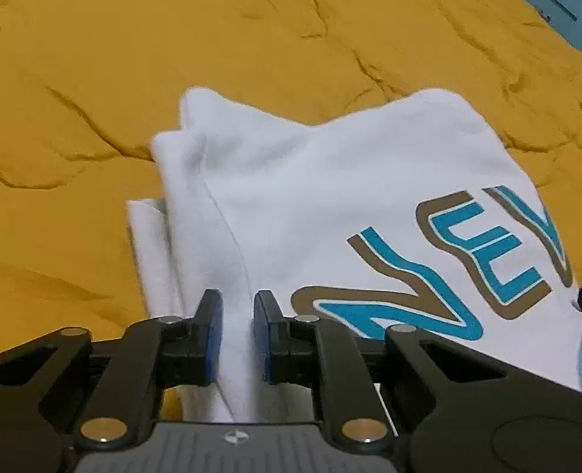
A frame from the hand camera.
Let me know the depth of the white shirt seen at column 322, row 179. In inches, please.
8.6 in

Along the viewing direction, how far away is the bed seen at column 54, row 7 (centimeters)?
30.6 cm

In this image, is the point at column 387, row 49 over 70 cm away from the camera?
no

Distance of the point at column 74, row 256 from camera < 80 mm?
no

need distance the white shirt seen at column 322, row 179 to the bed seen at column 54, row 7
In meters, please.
0.293 m

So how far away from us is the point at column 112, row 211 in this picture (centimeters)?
20.5 cm

